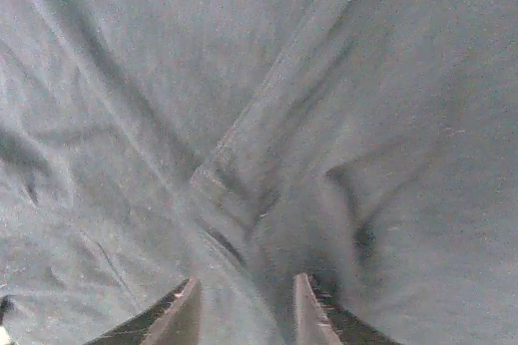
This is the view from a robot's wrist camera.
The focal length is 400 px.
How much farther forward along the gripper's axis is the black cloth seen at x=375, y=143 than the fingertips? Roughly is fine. 3 cm
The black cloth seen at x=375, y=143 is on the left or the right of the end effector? Right
